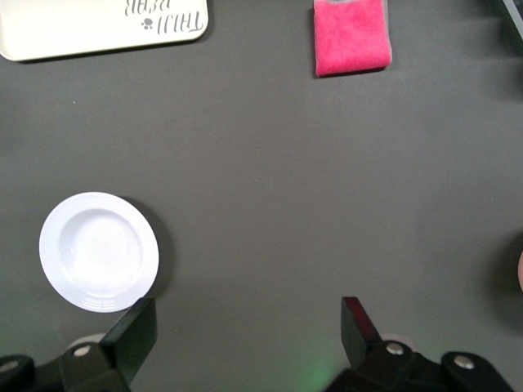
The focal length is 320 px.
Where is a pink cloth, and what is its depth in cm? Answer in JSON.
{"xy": [351, 32], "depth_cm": 49.9}
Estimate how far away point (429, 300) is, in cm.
56.6
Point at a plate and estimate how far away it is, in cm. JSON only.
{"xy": [99, 247], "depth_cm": 58.5}
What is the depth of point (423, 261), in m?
0.559
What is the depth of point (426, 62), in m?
0.518
